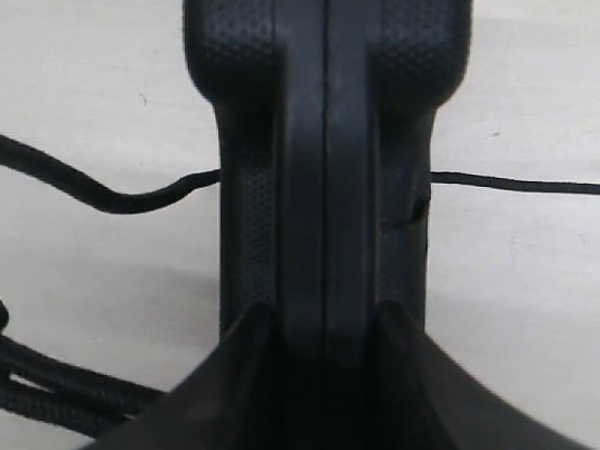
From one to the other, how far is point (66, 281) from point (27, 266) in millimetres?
26

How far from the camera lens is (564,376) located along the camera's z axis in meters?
0.313

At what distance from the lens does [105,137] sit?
335 mm

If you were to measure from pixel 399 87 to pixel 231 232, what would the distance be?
5.1 centimetres

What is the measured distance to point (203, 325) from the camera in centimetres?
33.5

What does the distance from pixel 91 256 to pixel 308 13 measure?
0.273 m

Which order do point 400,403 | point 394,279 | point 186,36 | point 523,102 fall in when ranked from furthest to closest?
point 523,102 → point 394,279 → point 186,36 → point 400,403

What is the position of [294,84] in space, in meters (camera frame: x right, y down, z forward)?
(-0.001, -0.027, 0.107)

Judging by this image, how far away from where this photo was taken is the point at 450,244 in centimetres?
31.5

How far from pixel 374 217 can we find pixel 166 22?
266 millimetres

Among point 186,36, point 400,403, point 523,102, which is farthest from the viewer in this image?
point 523,102

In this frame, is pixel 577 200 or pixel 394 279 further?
pixel 577 200

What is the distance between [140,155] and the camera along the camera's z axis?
1.093 ft

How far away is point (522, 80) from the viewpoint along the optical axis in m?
0.306

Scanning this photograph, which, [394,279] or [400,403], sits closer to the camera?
[400,403]

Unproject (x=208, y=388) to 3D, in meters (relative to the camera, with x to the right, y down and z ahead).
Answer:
(-0.013, 0.024, 0.081)

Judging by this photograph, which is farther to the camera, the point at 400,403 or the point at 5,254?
the point at 5,254

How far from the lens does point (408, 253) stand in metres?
0.137

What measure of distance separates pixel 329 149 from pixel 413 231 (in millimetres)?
42

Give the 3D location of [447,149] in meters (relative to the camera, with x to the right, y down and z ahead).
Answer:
(0.084, -0.043, 0.313)

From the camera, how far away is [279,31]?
10.7 cm

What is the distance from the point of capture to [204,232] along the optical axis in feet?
1.087

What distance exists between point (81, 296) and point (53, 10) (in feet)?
0.567
